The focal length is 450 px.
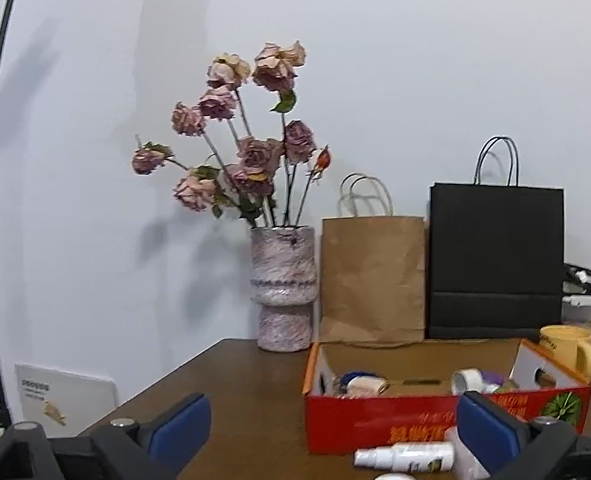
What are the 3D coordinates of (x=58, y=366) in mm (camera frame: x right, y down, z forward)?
(-691, 341, 1113)

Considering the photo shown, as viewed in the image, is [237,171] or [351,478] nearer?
[351,478]

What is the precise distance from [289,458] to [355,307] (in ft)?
1.458

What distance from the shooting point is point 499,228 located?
0.729 meters

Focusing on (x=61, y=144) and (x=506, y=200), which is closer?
(x=506, y=200)

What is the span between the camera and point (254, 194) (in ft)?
2.513

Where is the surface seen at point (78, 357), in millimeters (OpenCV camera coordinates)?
(-604, 306, 1091)

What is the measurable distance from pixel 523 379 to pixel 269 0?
0.939 m

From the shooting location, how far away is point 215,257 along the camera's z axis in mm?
979

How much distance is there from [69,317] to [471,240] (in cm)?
101.5

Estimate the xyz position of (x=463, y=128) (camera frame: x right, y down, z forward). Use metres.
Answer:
(0.337, -0.234, 0.842)

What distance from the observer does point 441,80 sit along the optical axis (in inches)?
33.44

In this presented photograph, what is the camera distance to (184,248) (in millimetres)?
997

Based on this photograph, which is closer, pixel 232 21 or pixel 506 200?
pixel 506 200

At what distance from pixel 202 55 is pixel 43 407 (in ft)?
3.570

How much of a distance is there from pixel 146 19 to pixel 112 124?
28.8cm

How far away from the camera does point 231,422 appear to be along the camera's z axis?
50.9 centimetres

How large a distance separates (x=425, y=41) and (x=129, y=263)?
2.777 ft

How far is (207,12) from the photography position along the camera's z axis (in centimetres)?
97.2

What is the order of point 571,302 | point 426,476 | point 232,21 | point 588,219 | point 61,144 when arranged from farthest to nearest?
point 61,144 > point 232,21 > point 588,219 > point 571,302 > point 426,476

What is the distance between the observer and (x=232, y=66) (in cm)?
72.6

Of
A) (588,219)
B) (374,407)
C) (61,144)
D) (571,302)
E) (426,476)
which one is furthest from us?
(61,144)

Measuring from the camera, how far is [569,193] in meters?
0.789
